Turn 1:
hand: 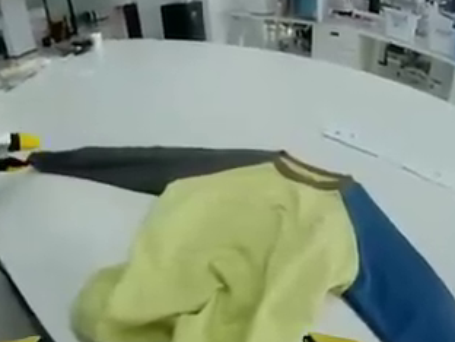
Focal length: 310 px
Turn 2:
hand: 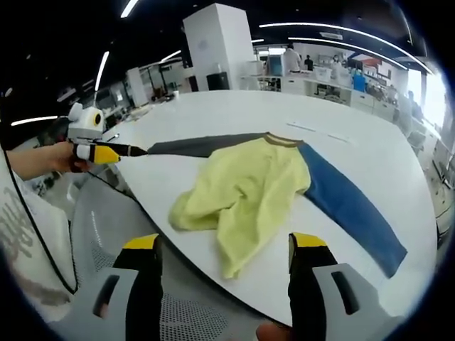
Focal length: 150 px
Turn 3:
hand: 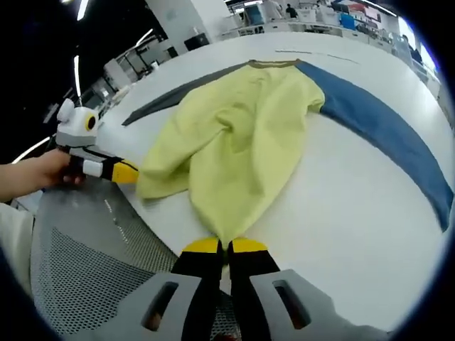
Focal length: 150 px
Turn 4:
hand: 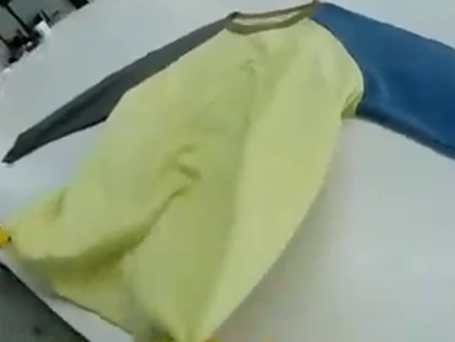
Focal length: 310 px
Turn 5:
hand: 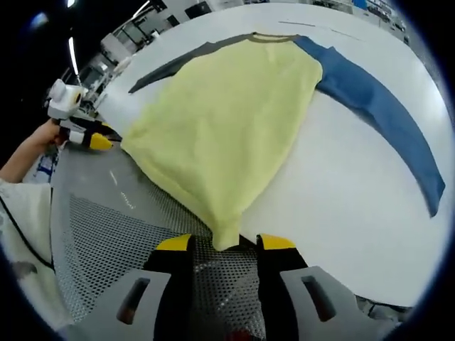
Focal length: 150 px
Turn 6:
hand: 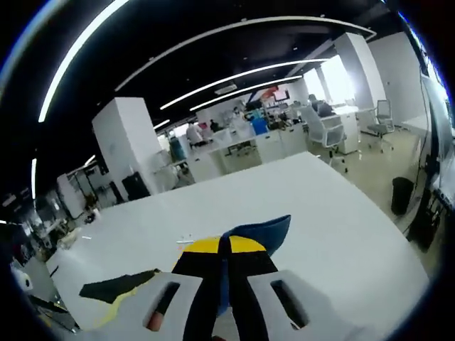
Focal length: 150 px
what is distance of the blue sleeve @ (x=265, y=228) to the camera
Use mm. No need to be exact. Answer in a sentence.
Measured from the camera, the blue sleeve @ (x=265, y=228) is 129 mm away.
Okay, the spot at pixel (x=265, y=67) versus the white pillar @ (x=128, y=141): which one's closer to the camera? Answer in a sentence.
The spot at pixel (x=265, y=67) and the white pillar @ (x=128, y=141) differ in depth, and the closer of them is the white pillar @ (x=128, y=141).
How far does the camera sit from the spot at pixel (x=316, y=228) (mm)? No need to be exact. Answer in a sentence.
Measured from the camera, the spot at pixel (x=316, y=228) is 353 mm away.
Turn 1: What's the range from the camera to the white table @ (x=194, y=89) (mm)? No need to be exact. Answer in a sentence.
The distance between the lens and the white table @ (x=194, y=89) is 818 mm.
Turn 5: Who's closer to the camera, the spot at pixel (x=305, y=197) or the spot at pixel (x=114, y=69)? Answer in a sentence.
When the spot at pixel (x=305, y=197) and the spot at pixel (x=114, y=69) are compared by distance to the camera, the closer is the spot at pixel (x=305, y=197).
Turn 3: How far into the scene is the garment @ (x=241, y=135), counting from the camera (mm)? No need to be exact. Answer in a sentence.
From the look of it, the garment @ (x=241, y=135) is 182 mm from the camera.
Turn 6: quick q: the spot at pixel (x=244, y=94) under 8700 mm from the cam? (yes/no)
Yes
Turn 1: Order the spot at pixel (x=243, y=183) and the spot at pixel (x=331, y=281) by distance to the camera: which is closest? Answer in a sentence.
In the depth comparison of the spot at pixel (x=243, y=183) and the spot at pixel (x=331, y=281), the closer one is the spot at pixel (x=331, y=281).
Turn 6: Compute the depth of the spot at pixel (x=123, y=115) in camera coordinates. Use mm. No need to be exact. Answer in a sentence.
Looking through the camera, the spot at pixel (x=123, y=115) is about 2400 mm away.
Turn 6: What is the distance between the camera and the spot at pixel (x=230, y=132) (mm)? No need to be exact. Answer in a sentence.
From the lens, the spot at pixel (x=230, y=132) is about 2388 mm away.
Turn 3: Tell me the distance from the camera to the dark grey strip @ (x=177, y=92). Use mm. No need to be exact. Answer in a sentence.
From the look of it, the dark grey strip @ (x=177, y=92) is 385 mm from the camera.
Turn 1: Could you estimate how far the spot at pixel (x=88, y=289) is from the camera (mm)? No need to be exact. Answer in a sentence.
The camera depth at the spot at pixel (x=88, y=289) is 301 mm.
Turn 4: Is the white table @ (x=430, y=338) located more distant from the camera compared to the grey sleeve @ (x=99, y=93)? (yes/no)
No
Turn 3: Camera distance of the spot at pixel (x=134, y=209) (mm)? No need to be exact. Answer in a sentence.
The photo places the spot at pixel (x=134, y=209) at a depth of 199 mm.
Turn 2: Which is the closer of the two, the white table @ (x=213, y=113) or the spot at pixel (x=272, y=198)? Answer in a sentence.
Comparing the white table @ (x=213, y=113) and the spot at pixel (x=272, y=198), the smaller distance from the camera belongs to the spot at pixel (x=272, y=198).
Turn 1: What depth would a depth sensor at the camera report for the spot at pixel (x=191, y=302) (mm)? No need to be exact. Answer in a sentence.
Looking through the camera, the spot at pixel (x=191, y=302) is about 283 mm away.
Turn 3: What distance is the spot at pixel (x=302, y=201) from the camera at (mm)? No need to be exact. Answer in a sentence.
The distance between the camera and the spot at pixel (x=302, y=201) comes out to 122 mm.
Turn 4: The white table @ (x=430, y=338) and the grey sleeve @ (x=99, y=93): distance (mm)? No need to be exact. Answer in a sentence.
The white table @ (x=430, y=338) and the grey sleeve @ (x=99, y=93) sit about 503 mm from each other.
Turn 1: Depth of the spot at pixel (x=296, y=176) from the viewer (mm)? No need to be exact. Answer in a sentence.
From the lens, the spot at pixel (x=296, y=176) is about 483 mm away.
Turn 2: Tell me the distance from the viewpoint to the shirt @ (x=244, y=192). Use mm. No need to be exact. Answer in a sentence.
From where the picture was taken, the shirt @ (x=244, y=192) is about 318 mm away.
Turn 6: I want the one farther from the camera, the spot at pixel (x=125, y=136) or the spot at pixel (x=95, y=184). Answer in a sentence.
From the camera's viewpoint, the farther of the spot at pixel (x=125, y=136) and the spot at pixel (x=95, y=184) is the spot at pixel (x=95, y=184).
